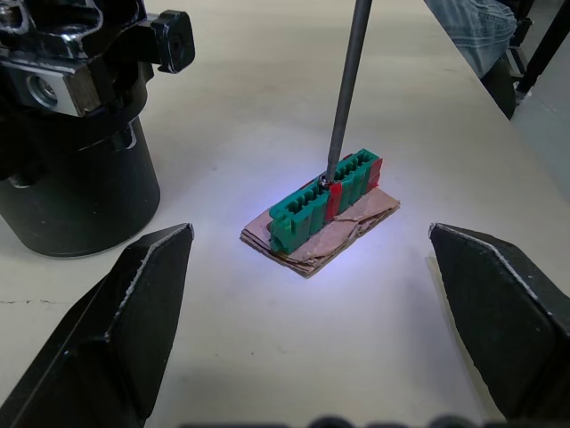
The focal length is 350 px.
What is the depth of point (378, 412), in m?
0.08
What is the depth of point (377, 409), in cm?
8.1
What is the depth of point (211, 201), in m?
0.13
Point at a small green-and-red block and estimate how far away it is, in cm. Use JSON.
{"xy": [301, 214], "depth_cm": 10.4}
